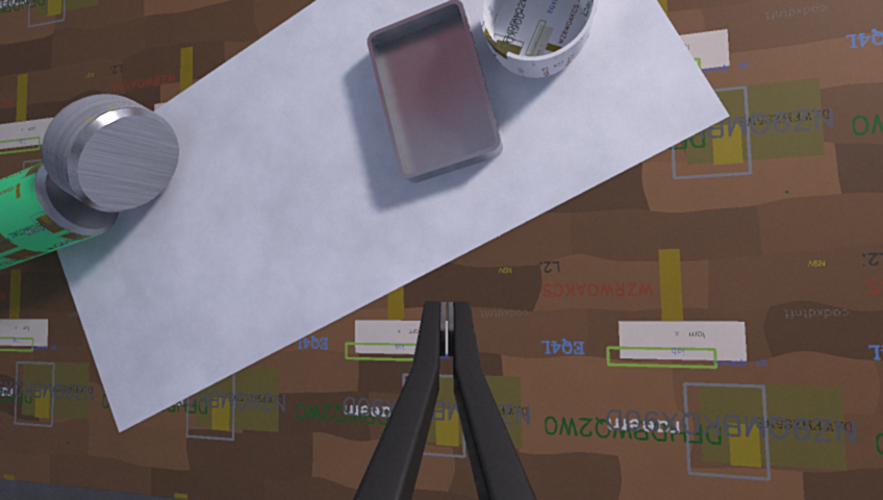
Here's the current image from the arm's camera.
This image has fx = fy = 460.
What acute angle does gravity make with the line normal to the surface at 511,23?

~0°

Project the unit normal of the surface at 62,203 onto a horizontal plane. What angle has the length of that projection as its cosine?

~0°

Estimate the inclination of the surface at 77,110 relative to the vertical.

~59°

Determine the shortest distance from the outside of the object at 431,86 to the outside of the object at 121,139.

~17.1 cm

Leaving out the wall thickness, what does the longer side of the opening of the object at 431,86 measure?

~10.7 cm

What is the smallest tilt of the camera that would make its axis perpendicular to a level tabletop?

~14°

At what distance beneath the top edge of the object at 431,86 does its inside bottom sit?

~1.4 cm

